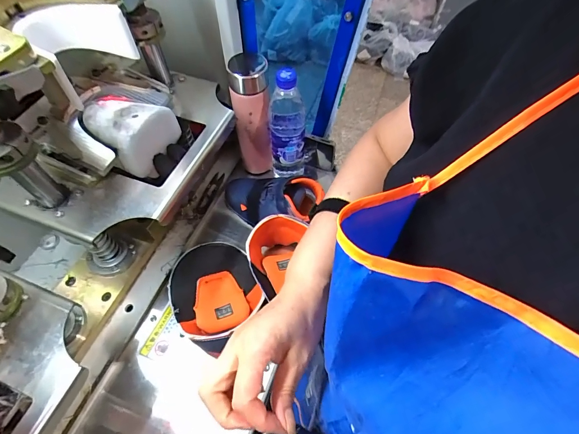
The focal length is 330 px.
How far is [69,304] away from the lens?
0.390 meters

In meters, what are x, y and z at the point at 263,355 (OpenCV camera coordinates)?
(-0.021, 0.111, 0.264)

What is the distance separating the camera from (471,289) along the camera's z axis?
16.5cm

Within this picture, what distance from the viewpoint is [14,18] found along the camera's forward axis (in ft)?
1.175

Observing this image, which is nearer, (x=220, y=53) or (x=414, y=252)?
(x=414, y=252)

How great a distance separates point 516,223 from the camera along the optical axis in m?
0.176

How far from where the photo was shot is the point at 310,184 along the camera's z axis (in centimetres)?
59.1

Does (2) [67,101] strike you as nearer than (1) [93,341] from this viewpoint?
Yes

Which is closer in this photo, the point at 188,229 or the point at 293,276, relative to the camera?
the point at 293,276

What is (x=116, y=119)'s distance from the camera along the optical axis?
1.384 ft

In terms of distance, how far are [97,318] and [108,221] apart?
0.709 feet

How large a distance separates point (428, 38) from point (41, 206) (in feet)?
7.962

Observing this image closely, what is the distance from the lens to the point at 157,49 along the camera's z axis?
48.6 cm

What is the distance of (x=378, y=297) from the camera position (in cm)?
17.9

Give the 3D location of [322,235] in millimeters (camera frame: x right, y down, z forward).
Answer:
(35, 20, 344)

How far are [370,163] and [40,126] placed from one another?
0.419 metres

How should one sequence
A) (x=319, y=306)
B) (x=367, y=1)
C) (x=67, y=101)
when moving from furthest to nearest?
1. (x=367, y=1)
2. (x=67, y=101)
3. (x=319, y=306)

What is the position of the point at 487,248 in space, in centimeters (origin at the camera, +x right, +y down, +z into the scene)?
(11.2, 1.8, 18.5)

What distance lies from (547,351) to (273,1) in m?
2.590

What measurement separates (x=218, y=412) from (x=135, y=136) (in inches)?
12.99

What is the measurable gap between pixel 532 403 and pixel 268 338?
175 mm

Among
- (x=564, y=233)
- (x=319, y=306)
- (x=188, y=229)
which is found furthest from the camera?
(x=188, y=229)

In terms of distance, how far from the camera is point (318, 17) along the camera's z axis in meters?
2.282
